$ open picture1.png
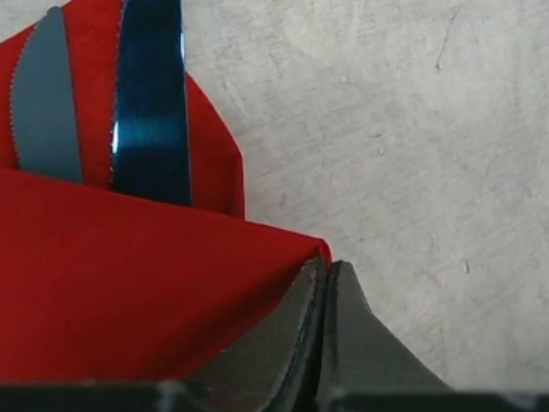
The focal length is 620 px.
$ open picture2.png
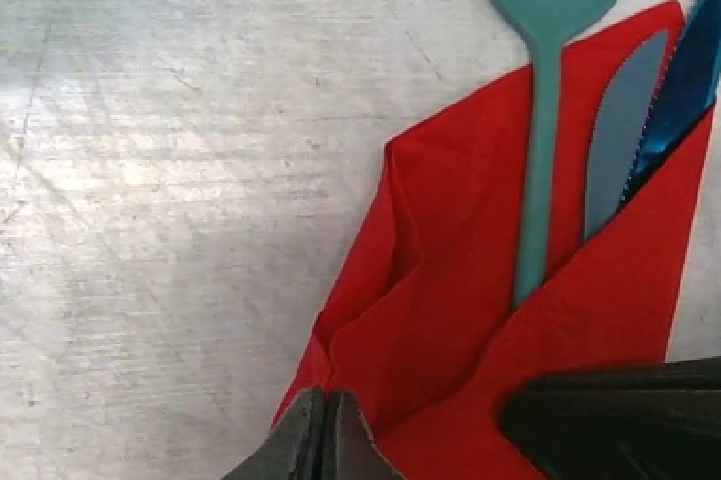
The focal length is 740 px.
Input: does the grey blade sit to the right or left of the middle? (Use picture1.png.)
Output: left
